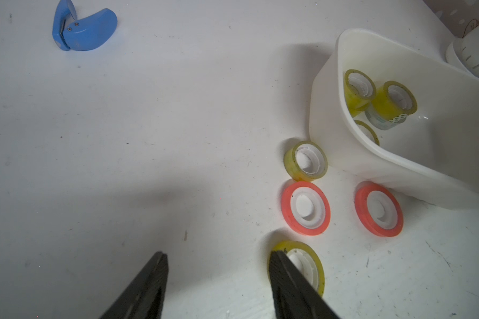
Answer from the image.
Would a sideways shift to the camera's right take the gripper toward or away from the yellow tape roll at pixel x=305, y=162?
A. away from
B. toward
B

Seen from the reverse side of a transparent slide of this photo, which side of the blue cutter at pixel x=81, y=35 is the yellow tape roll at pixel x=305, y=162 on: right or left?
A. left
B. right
A

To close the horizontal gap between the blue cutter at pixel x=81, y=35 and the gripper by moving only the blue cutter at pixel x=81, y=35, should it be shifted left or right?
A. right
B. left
A

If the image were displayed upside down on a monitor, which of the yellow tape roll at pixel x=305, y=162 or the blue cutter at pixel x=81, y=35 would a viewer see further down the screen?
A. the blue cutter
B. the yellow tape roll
A

